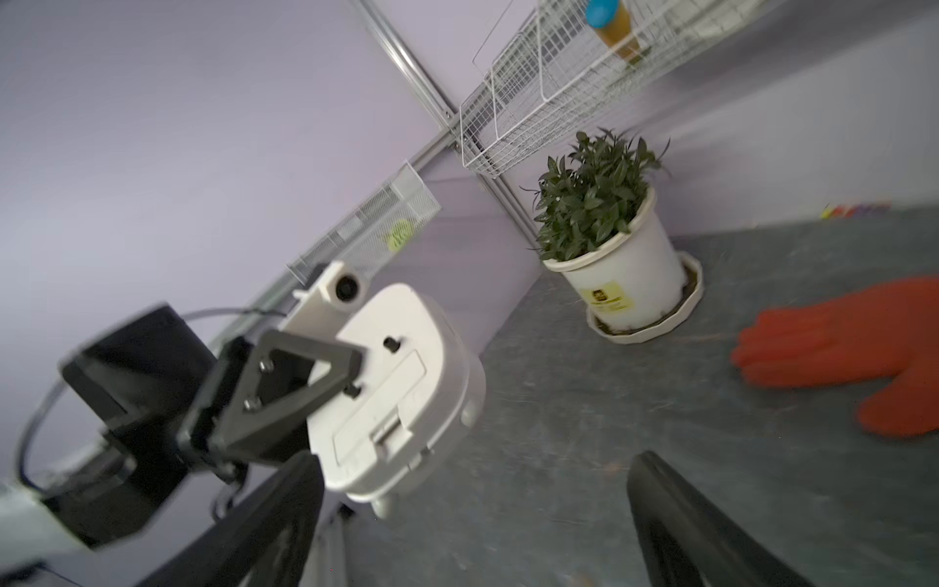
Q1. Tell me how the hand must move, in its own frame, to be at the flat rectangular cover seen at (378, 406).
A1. left: 4.3 centimeters, then down: 2.3 centimeters, then forward: 4.6 centimeters

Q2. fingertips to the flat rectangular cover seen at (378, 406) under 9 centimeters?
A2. yes

